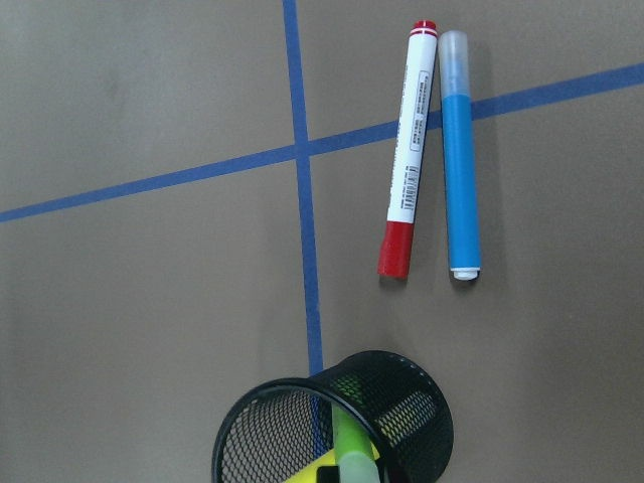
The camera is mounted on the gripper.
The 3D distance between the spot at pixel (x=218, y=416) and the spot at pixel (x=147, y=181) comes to 18.8 cm.
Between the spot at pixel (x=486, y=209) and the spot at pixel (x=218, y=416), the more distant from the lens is the spot at pixel (x=218, y=416).
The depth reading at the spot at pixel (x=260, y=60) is 32.4 cm.
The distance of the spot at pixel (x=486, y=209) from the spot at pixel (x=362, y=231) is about 7.2 cm.
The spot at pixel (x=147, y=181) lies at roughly 36.9 cm from the camera.
